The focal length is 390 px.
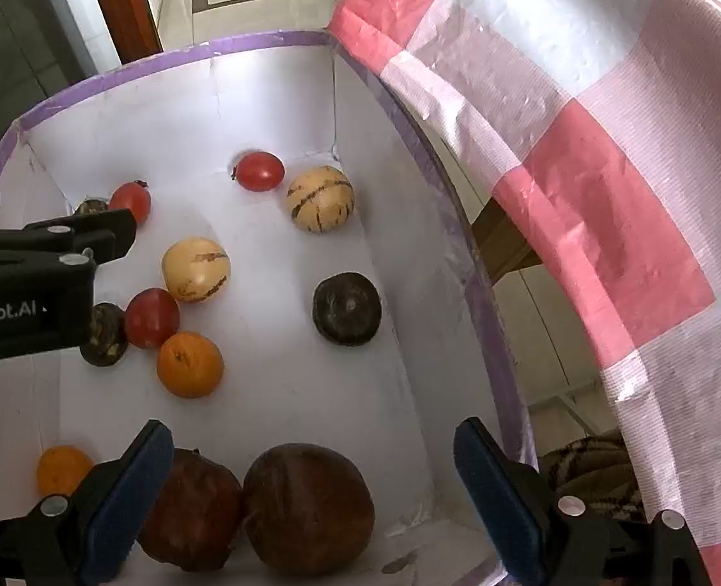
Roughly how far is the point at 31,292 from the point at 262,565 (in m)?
0.20

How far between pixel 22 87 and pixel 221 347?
1.29 metres

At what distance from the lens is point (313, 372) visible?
0.770ft

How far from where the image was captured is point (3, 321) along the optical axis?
6.2 cm

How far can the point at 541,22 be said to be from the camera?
0.260 ft

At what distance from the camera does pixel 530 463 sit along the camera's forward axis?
108 millimetres

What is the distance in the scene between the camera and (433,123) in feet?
0.38

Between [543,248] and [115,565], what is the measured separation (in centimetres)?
12.6

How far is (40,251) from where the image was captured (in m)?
0.08

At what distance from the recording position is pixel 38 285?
0.07 m

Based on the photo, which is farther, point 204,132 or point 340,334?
point 204,132

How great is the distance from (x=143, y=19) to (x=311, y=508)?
4.468ft

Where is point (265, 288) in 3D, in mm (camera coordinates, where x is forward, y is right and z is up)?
(258, -63, 3)

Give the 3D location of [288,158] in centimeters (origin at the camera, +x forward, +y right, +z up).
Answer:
(31.3, -5.8, 11.3)

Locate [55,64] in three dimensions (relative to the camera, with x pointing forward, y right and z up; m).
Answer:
(0.786, -0.896, 0.739)

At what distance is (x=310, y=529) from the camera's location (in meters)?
0.15

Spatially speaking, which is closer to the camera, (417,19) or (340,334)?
(417,19)

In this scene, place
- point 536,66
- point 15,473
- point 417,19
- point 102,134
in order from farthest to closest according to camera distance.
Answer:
point 102,134 → point 15,473 → point 417,19 → point 536,66

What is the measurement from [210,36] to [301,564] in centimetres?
173.8

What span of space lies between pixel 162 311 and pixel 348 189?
0.15 metres

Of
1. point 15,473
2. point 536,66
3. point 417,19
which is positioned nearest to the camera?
point 536,66

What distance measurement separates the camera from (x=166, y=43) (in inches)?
50.38
